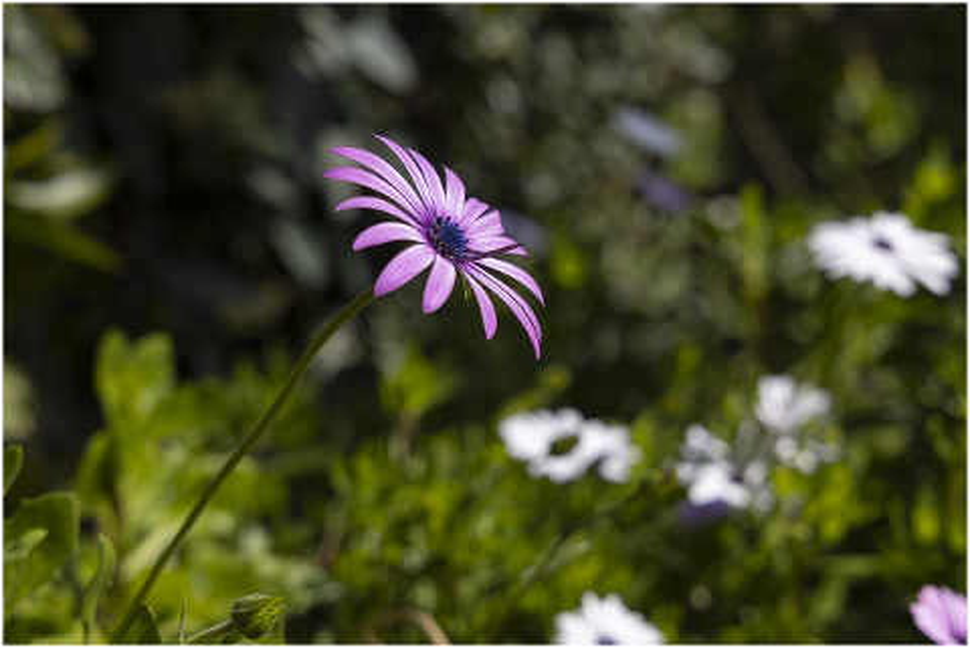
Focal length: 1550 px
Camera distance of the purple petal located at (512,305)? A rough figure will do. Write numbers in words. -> Fourteen inches
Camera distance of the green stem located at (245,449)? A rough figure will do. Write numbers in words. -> Fourteen inches
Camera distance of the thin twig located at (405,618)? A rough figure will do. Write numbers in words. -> Twenty inches
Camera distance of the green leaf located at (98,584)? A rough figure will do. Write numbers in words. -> Seventeen inches
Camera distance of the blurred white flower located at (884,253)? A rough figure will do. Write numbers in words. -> Twenty-three inches
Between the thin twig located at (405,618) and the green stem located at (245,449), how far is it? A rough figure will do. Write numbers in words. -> Six inches
